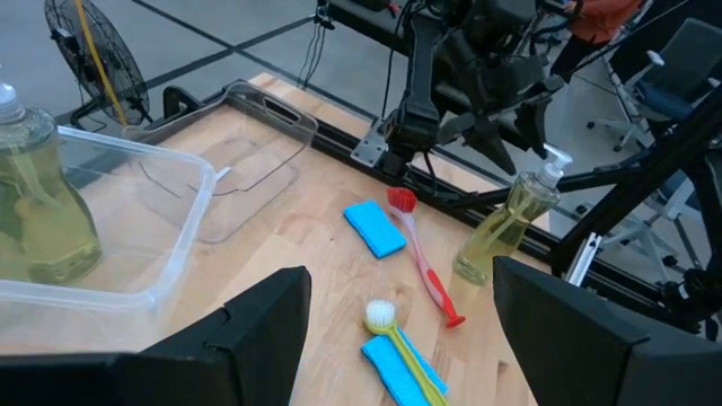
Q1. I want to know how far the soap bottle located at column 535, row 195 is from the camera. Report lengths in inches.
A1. 19.2 in

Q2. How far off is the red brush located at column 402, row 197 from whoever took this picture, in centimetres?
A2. 64.6 cm

